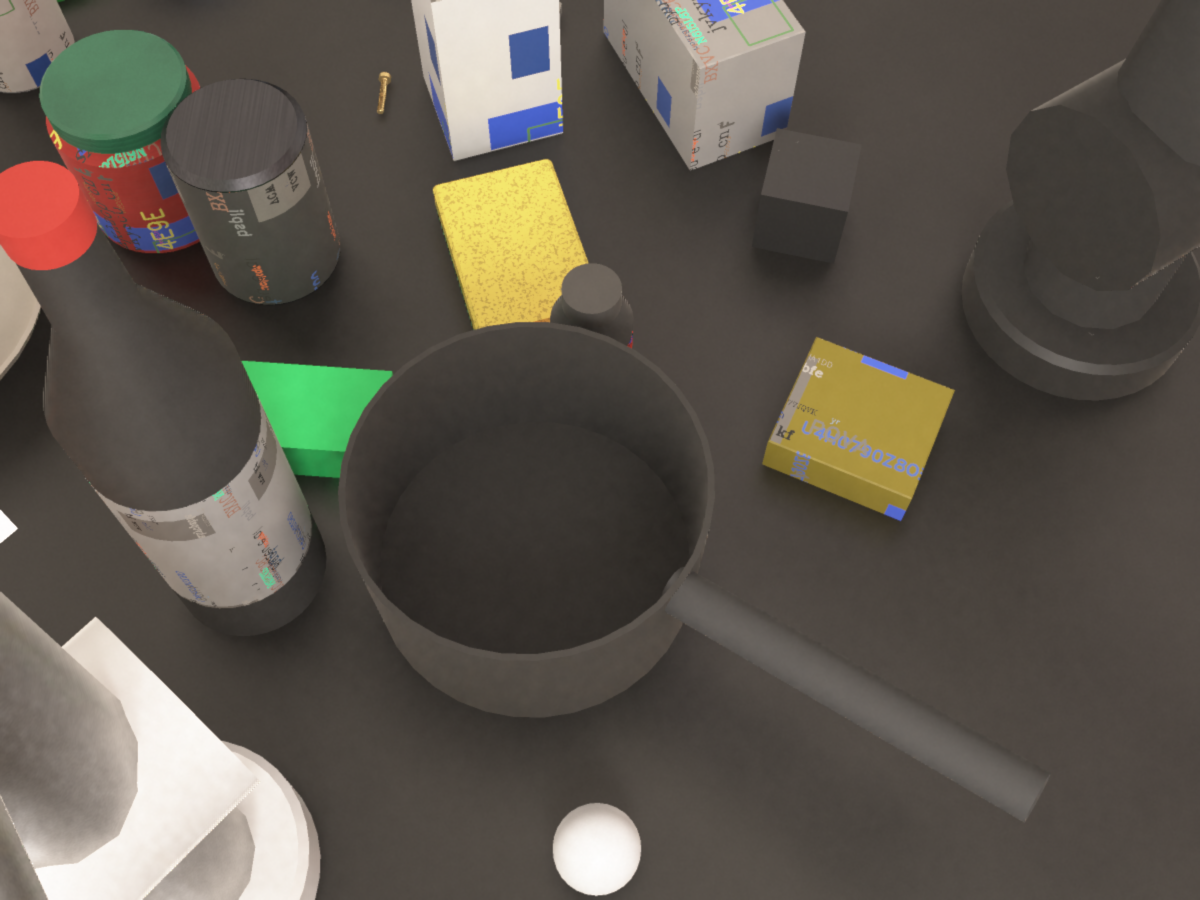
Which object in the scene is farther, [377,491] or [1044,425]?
[1044,425]

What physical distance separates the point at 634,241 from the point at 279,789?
368mm

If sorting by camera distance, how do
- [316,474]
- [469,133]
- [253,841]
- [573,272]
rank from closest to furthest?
[253,841], [573,272], [316,474], [469,133]

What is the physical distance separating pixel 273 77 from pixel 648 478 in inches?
14.35

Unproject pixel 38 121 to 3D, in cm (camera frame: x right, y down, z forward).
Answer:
(-34.6, -20.2, 81.4)

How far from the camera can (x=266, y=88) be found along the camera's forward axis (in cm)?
68.3

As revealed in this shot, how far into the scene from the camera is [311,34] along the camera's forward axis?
2.781 ft

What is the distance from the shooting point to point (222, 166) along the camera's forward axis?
65.9cm

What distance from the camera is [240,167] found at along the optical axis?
65.9 cm

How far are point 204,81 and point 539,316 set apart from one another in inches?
11.34

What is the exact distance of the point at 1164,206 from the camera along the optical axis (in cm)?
58.3

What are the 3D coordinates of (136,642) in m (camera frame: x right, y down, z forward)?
(-0.232, 0.096, 0.660)

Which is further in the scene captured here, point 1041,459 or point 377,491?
point 1041,459

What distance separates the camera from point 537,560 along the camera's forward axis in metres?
0.677

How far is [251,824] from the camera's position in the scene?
586 mm

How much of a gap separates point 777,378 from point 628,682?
0.645ft

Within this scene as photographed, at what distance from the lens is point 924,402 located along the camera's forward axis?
0.693m

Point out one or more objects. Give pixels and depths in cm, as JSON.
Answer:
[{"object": "box", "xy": [858, 428], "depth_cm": 68.6}, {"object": "ball", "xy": [596, 849], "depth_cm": 57.7}]
